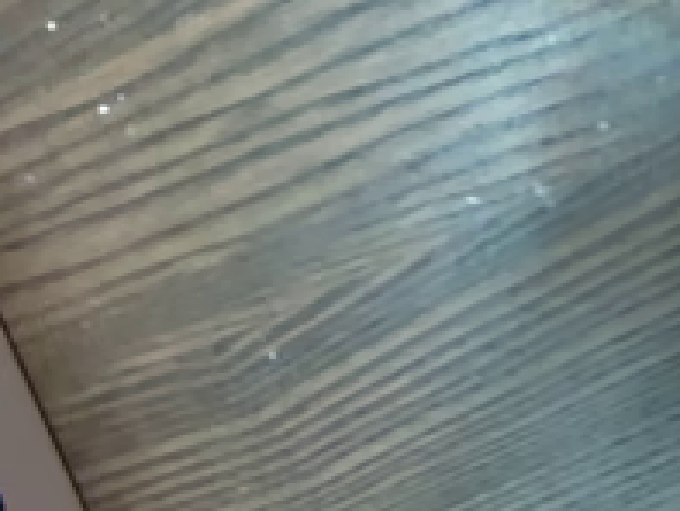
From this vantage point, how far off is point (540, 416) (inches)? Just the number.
10.5
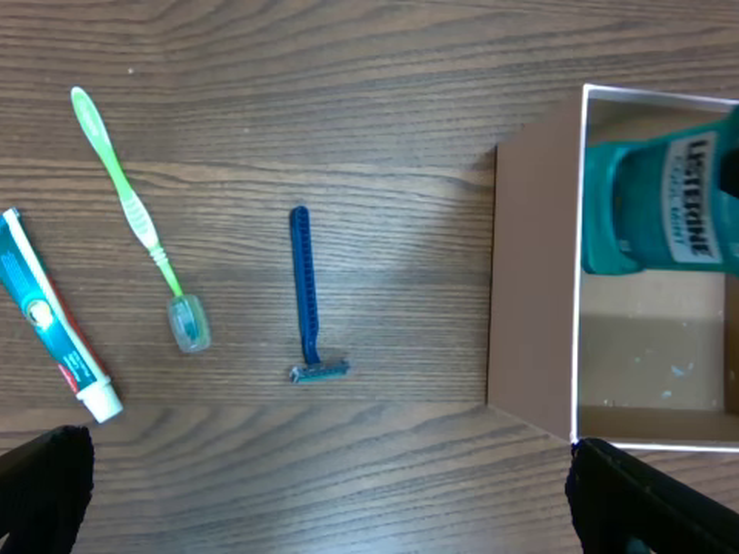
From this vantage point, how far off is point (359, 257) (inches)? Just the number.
13.5
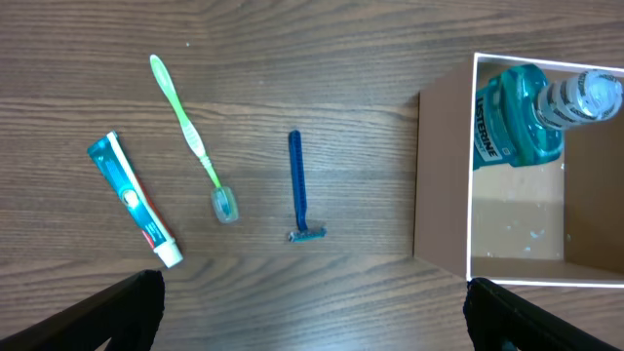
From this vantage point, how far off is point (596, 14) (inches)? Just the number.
15.3
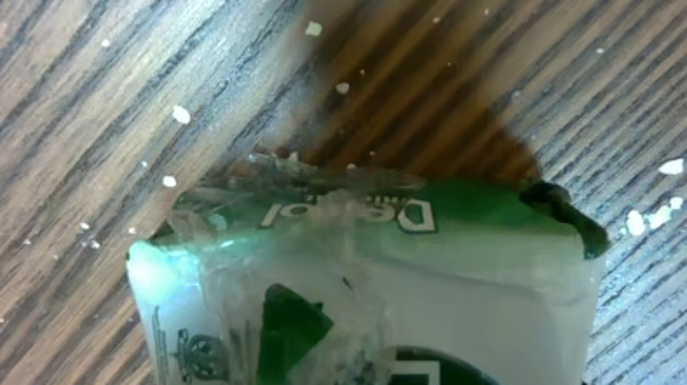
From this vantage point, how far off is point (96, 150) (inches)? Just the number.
3.5
